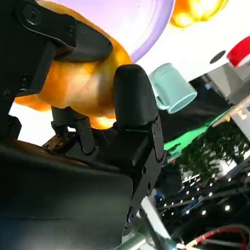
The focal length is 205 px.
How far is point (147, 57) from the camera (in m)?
0.400
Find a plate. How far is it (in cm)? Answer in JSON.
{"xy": [126, 21], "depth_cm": 28.5}
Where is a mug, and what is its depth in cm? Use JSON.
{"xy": [173, 88], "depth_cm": 44.8}
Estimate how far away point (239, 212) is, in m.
4.134
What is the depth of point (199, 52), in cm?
51.3
